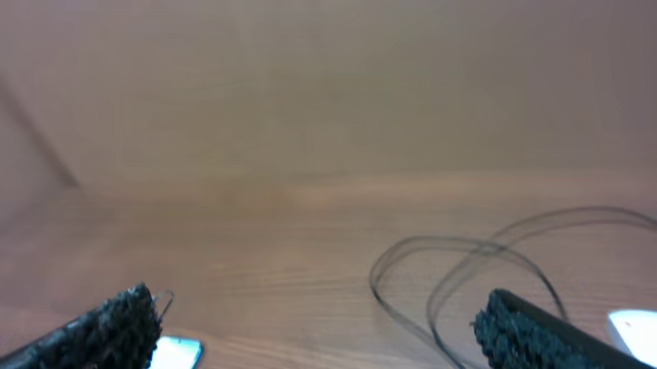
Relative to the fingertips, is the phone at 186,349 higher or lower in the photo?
Lower.
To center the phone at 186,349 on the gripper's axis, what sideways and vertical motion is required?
Left by 19.1 centimeters, down by 32.1 centimeters.
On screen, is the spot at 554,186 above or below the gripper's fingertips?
Above.
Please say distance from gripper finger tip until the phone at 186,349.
44.5 centimeters.
